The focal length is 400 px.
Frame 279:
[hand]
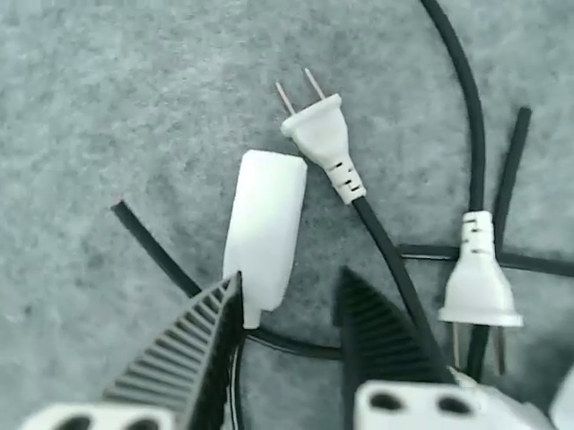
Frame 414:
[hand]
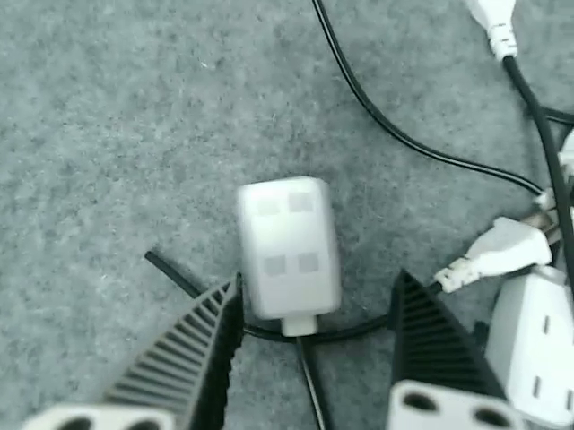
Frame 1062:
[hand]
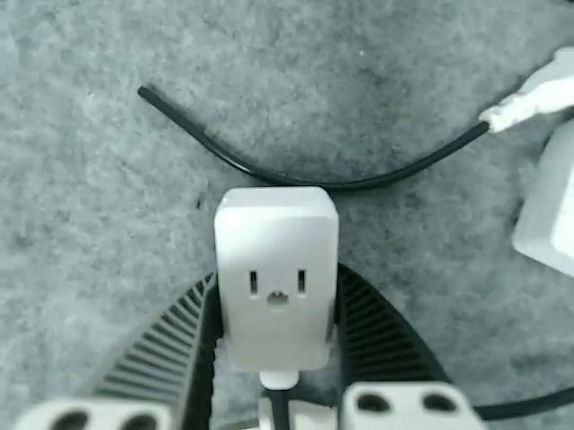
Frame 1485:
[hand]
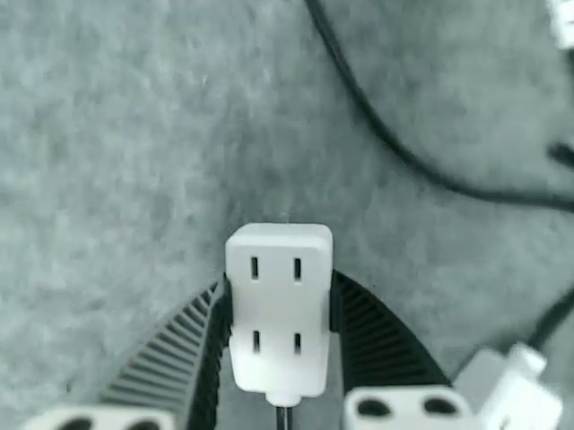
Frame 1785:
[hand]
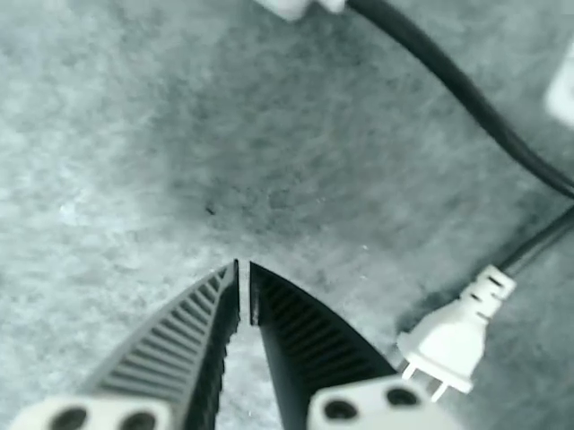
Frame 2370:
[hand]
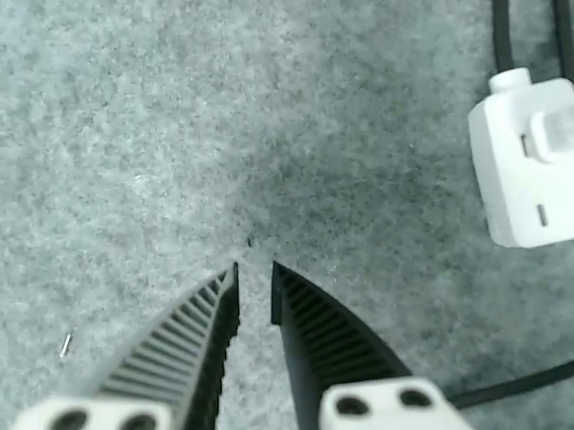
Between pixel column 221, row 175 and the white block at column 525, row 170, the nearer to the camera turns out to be the white block at column 525, row 170.
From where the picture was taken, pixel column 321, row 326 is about 96 mm away.
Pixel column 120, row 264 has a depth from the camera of 159 mm.
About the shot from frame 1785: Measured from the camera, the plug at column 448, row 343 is 125 mm away.
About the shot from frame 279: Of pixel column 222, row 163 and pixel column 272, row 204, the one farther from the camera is pixel column 222, row 163.
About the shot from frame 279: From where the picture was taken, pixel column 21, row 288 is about 152 mm away.
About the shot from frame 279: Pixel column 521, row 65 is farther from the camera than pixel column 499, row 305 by 38 mm.
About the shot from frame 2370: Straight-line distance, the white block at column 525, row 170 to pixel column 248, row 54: 102 mm.
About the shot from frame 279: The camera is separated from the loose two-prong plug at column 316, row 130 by 151 mm.
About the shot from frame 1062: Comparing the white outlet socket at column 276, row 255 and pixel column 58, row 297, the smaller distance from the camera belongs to the white outlet socket at column 276, row 255.
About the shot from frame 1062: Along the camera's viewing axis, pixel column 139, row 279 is 137 mm out.
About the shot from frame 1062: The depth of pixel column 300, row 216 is 101 mm.
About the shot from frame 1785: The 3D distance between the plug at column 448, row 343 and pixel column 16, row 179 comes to 149 mm.
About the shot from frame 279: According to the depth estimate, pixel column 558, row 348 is 146 mm from the camera.
